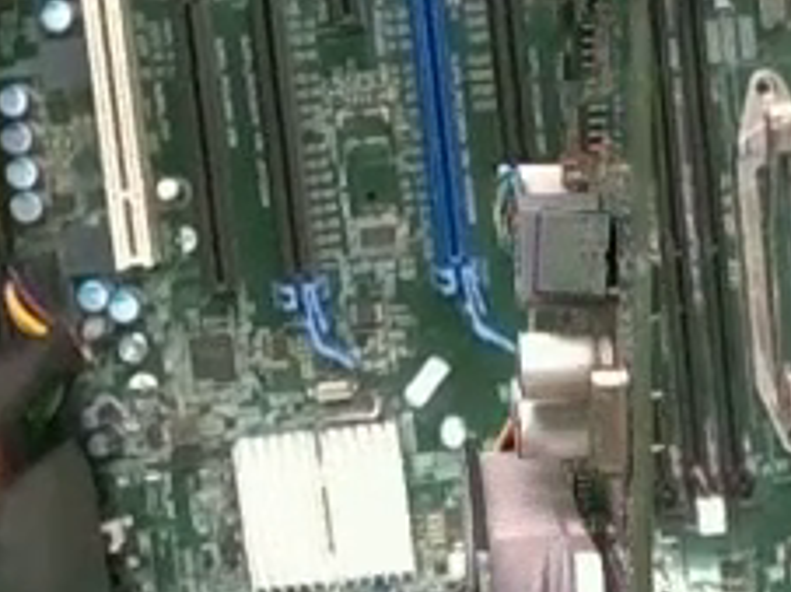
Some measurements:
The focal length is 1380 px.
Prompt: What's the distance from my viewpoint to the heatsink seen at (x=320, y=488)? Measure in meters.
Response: Roughly 0.369 meters

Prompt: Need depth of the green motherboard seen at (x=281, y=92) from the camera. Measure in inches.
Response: Roughly 14.1 inches

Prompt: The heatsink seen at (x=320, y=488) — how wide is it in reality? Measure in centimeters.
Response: Roughly 4.4 centimeters

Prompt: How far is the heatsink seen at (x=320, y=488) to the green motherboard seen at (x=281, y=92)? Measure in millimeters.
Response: Roughly 105 millimeters

